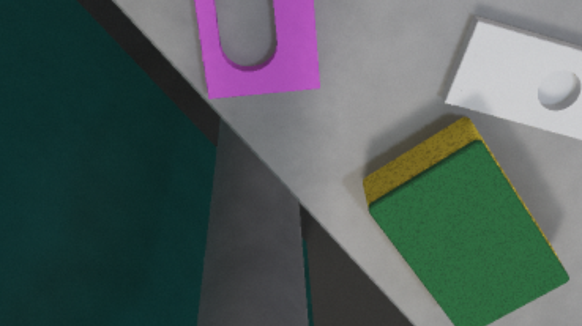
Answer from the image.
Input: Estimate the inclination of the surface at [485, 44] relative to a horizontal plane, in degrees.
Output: 0
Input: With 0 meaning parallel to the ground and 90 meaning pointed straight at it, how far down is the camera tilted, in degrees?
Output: 64
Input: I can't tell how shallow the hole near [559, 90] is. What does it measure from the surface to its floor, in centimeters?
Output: 0.9
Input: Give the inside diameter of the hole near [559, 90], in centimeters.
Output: 2.4
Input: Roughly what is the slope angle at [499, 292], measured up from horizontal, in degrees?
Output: 0
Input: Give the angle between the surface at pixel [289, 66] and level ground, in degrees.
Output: 0
